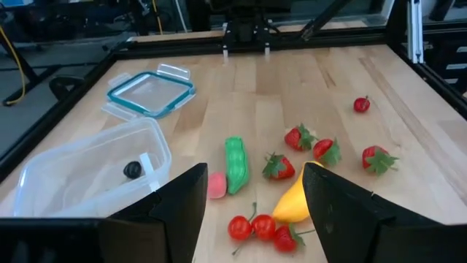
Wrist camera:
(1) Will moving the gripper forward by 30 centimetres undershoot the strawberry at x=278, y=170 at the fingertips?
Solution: No.
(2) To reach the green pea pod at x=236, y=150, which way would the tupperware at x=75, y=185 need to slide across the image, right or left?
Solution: right
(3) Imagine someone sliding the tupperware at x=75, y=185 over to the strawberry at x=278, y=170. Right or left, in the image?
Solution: right
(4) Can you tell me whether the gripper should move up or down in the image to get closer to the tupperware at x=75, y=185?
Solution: down
